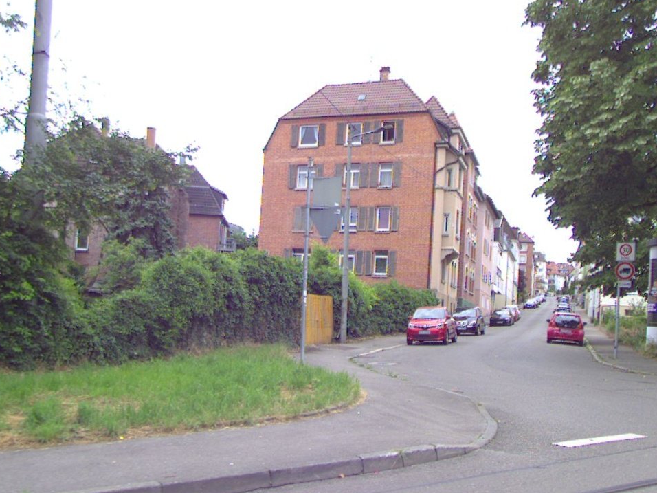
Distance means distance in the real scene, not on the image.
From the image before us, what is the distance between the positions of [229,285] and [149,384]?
26.1ft

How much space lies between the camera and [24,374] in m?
9.52

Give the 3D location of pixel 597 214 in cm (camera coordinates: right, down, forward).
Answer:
(890, -98, 2339)

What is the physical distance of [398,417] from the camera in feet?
28.7

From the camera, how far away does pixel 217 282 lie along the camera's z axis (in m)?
16.6

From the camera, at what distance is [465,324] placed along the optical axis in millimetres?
38131

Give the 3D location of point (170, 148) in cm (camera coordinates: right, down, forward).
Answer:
(-295, -173, 1253)

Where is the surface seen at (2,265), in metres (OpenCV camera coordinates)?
(-5.55, 0.30, 11.15)

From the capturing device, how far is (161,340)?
14476mm

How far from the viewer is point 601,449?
747 cm

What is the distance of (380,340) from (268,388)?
673 inches

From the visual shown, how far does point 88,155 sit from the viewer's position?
11847mm

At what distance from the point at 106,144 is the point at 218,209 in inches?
2102

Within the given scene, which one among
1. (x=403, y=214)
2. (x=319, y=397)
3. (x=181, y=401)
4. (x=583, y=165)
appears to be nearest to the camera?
(x=181, y=401)

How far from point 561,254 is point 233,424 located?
31389 millimetres

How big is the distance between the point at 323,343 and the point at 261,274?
4490 mm

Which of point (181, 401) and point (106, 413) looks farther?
point (181, 401)

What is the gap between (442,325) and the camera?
2755 cm

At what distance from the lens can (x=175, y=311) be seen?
47.6 ft

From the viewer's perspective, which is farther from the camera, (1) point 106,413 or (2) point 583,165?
(2) point 583,165

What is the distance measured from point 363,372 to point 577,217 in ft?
53.3

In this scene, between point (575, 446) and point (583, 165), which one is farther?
point (583, 165)

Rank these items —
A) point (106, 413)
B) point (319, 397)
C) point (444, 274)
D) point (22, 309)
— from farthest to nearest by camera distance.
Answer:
point (444, 274)
point (22, 309)
point (319, 397)
point (106, 413)
